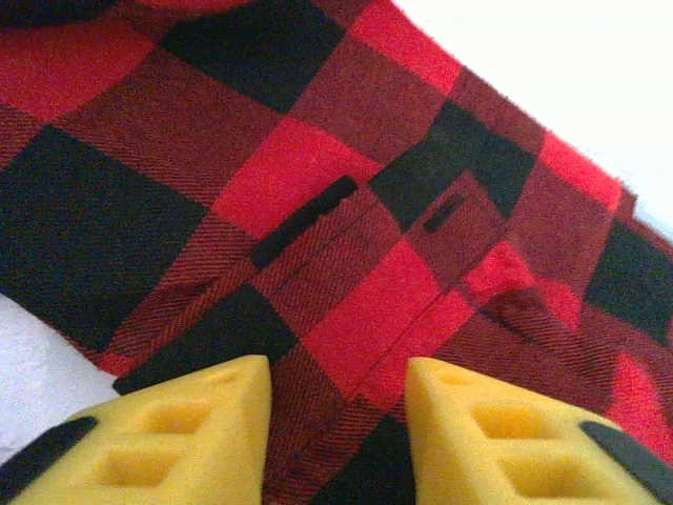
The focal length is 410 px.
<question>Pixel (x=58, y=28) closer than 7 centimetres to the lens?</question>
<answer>No.</answer>
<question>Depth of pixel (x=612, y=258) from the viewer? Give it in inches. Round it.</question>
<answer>6 inches.</answer>
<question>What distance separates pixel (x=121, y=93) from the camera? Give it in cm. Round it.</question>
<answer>10 centimetres.</answer>
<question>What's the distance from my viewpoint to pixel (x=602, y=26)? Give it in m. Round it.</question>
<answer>0.17 metres.</answer>
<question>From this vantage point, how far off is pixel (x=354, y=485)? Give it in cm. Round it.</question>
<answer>10 centimetres.</answer>
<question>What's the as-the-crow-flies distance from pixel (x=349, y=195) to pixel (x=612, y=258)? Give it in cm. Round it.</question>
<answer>10 centimetres.</answer>
